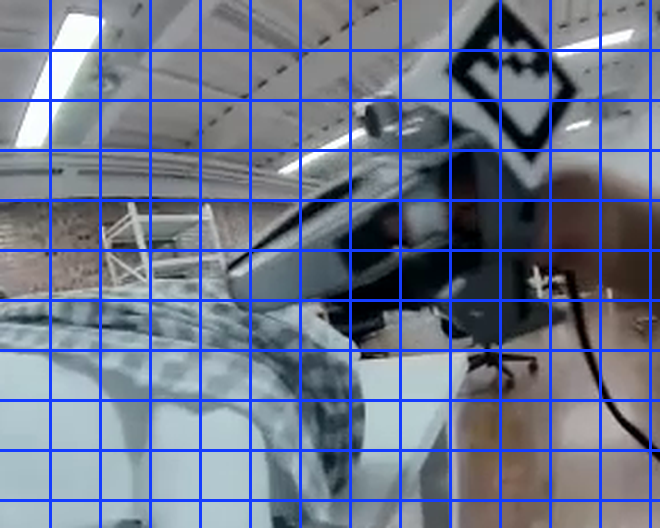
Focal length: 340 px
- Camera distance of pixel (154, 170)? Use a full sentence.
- The estimated depth of pixel (154, 170) from the camera is 3.53 m.
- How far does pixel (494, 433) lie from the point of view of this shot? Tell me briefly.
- Pixel (494, 433) is at a depth of 1.85 m.
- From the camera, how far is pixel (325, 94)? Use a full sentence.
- From the viewpoint of this photo, pixel (325, 94) is 4.00 m away.
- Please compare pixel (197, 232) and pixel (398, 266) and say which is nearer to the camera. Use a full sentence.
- In the depth comparison of pixel (197, 232) and pixel (398, 266), the closer one is pixel (398, 266).
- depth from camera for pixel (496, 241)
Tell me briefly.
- Pixel (496, 241) is at a depth of 0.17 m.
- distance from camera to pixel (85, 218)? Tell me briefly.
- The camera's distance to pixel (85, 218) comes out to 2.83 m.
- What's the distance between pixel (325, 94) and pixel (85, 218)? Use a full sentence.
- A string stretched from pixel (325, 94) to pixel (85, 218) would measure 2.91 m.
